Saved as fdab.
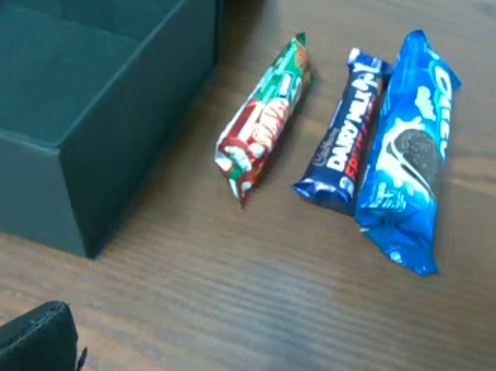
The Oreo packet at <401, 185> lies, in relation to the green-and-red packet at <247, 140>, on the right side of it in the image.
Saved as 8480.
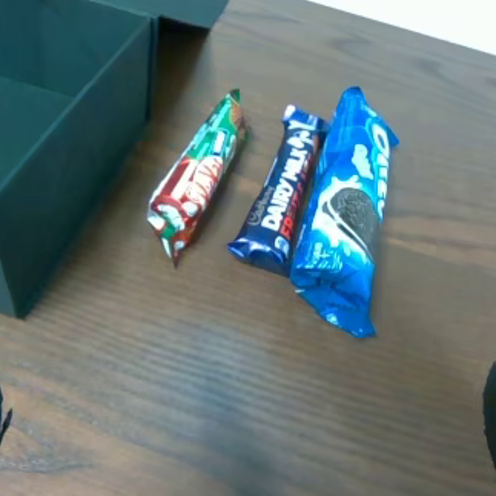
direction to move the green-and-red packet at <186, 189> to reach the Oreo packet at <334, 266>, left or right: right
